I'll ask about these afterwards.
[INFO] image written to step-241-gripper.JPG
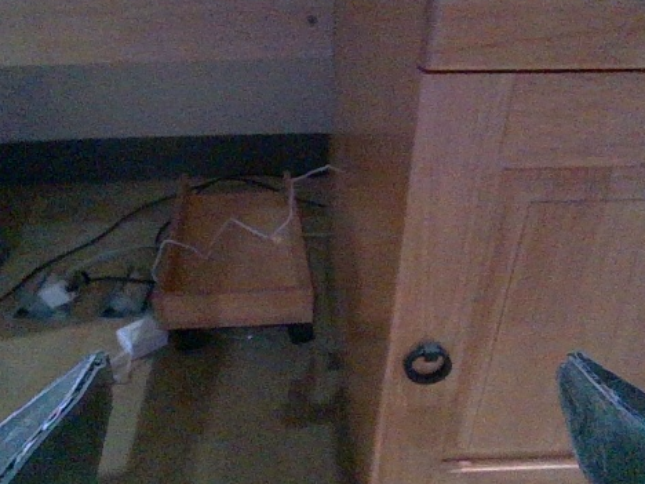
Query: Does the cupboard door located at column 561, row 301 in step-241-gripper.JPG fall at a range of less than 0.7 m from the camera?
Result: yes
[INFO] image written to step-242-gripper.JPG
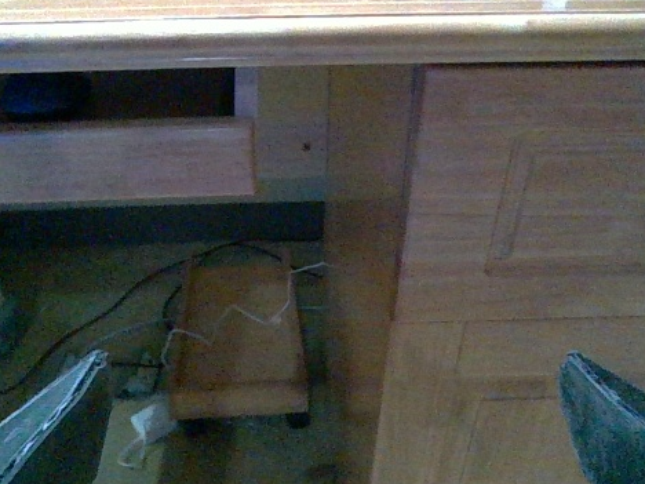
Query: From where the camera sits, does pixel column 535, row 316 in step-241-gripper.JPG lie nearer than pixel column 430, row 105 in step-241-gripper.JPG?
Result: no
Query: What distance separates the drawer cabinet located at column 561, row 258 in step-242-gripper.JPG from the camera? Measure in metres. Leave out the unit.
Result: 0.413
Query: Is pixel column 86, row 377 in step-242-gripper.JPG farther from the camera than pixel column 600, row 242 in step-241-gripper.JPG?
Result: no
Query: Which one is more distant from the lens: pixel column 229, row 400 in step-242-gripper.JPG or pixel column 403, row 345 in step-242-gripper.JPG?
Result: pixel column 229, row 400 in step-242-gripper.JPG
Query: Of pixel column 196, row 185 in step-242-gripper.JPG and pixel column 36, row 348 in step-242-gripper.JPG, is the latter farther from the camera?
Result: yes
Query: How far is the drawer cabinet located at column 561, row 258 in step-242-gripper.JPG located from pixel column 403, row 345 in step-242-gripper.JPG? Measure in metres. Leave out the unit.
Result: 0.137
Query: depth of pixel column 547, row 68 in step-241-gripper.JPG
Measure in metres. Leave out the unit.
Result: 0.345
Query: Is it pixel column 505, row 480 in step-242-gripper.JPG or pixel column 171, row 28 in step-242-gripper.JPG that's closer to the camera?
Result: pixel column 171, row 28 in step-242-gripper.JPG
